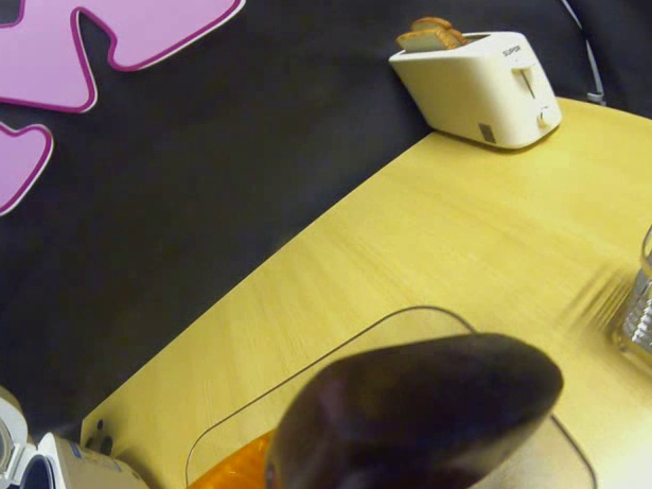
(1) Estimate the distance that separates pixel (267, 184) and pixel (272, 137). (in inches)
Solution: ~2.9 inches.
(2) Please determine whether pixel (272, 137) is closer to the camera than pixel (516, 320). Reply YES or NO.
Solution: NO.
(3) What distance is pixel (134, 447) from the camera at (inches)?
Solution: ~14.7 inches.
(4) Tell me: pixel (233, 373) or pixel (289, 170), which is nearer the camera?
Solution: Pixel (233, 373).
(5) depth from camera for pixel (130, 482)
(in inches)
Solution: ~9.9 inches.
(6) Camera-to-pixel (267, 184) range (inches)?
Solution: ~17.6 inches.
